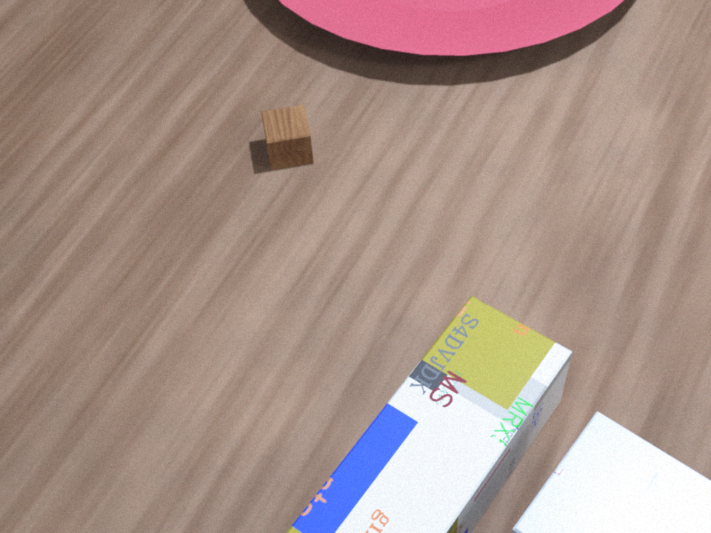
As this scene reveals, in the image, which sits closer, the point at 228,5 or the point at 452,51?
the point at 452,51

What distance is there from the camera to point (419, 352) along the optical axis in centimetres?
43.7

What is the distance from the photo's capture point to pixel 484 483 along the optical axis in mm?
367

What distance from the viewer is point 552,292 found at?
1.479ft

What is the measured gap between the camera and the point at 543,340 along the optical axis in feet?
1.281

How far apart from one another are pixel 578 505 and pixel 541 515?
0.041 feet

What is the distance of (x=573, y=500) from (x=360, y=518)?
0.231ft

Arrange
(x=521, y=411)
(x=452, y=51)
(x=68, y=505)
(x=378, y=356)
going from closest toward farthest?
1. (x=521, y=411)
2. (x=68, y=505)
3. (x=378, y=356)
4. (x=452, y=51)

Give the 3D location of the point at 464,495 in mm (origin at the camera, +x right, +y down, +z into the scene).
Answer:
(37, 77, 358)

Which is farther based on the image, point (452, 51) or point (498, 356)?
point (452, 51)

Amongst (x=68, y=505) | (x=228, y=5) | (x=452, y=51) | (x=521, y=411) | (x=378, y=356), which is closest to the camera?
(x=521, y=411)

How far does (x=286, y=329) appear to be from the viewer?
0.447 m

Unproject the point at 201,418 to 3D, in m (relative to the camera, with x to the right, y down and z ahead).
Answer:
(-0.061, 0.061, 0.424)

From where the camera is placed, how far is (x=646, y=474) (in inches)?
13.58

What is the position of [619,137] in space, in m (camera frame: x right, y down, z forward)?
(0.124, -0.061, 0.499)

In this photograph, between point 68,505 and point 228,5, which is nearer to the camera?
point 68,505

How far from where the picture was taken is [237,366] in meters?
0.438

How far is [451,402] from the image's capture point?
378 millimetres

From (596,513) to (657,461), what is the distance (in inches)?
1.10

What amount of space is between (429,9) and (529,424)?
252 mm

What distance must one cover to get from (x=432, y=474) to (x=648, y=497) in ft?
0.234

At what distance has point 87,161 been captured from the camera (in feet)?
1.659

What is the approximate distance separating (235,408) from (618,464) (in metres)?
0.156
